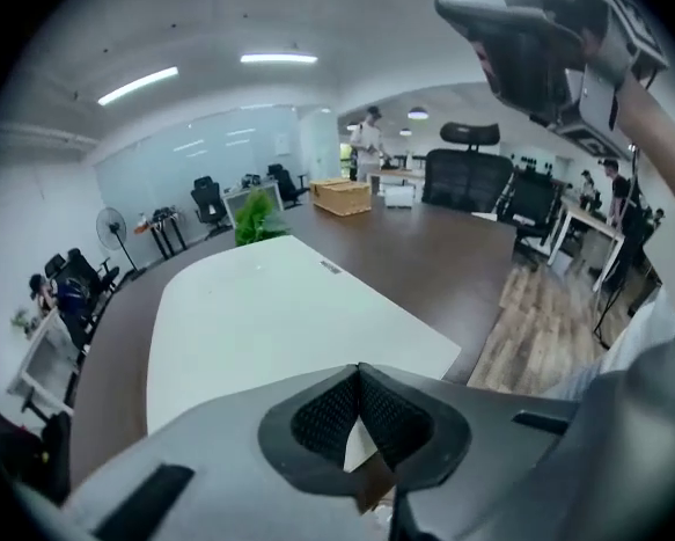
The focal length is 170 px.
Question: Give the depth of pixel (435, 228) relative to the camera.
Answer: 1.4 ft

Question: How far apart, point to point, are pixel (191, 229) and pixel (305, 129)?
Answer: 10.9 ft

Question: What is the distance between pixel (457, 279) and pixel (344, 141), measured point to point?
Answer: 20.1 ft

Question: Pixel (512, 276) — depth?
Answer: 4.2 ft

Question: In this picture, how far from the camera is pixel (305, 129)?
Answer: 11.4 ft

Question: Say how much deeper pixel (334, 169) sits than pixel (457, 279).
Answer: 13.5 ft

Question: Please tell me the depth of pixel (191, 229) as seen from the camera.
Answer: 10.1 ft

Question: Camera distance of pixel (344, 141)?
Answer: 15.9 ft

